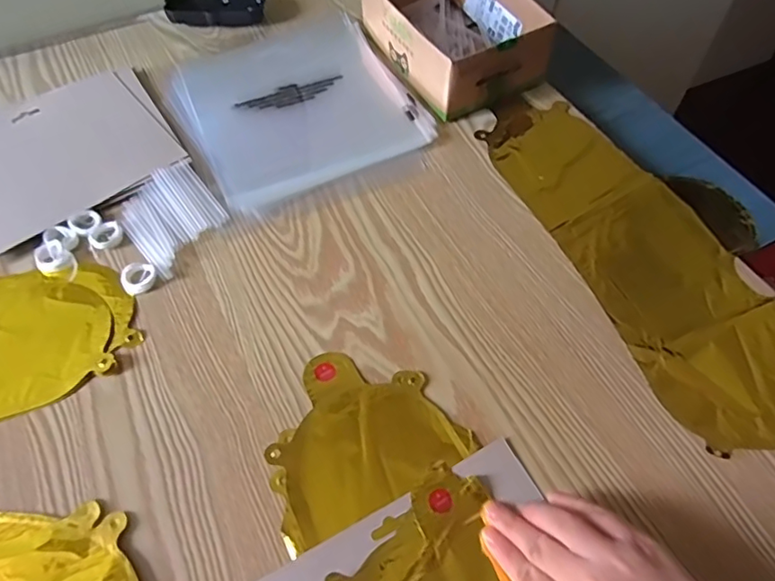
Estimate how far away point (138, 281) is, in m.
0.460
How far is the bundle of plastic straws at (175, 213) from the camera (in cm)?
49.9
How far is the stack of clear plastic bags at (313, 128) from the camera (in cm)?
57.6
